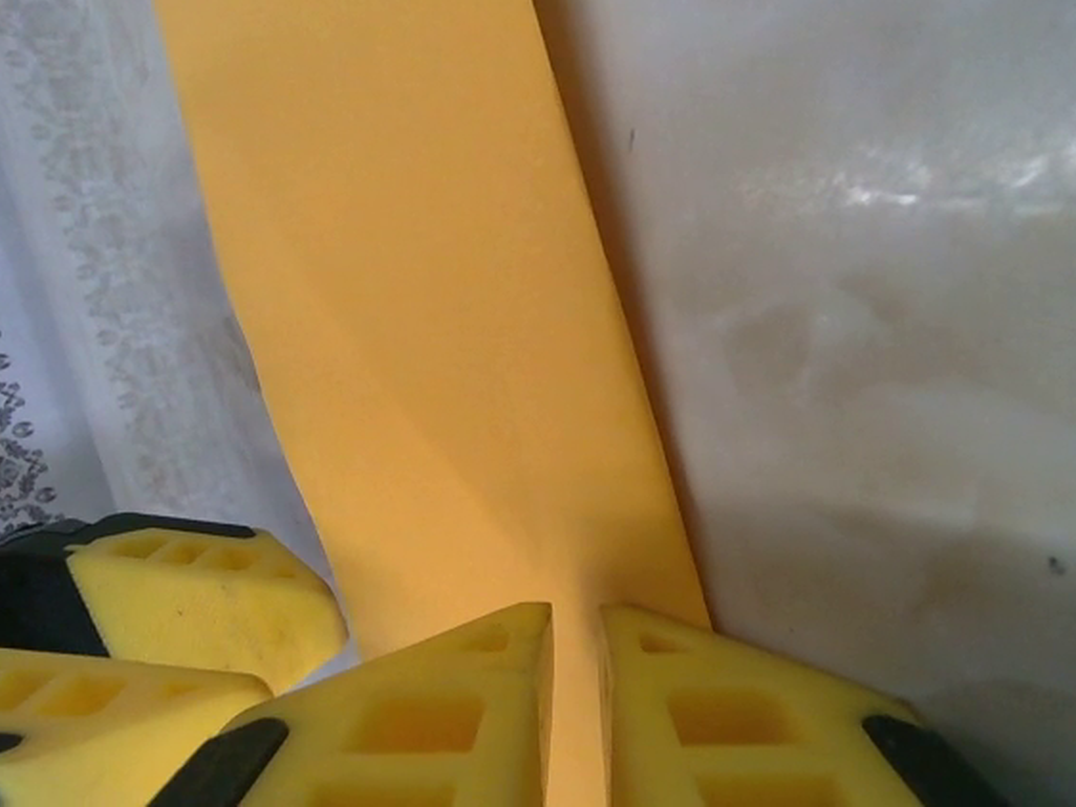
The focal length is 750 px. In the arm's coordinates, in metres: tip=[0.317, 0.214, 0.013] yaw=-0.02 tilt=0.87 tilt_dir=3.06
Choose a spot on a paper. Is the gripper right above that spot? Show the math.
Paper: at (388, 272)
Going straight down, the gripper lands at: (598, 631)
Gap right in the image: about -0.042 m
Gap up in the image: about 0.037 m
Image right, in the arm's axes = (cos(yaw), sin(yaw)) = (cos(-0.02), sin(-0.02)) = (1.000, -0.020)
Image up, in the arm's axes = (-sin(yaw), cos(yaw)) = (0.020, 1.000)
Move = gap right * image right + gap up * image up = -0.042 * (1.000, -0.020) + 0.037 * (0.020, 1.000) = (-0.041, 0.038) m
New position = tip + move = (0.317, 0.214) + (-0.041, 0.038) = (0.276, 0.252) m
Length of the move = sqrt((-0.041)^2 + 0.038^2) = 0.056 m
Lined up (within 0.02 m)? 0.056 >= 0.02, so no
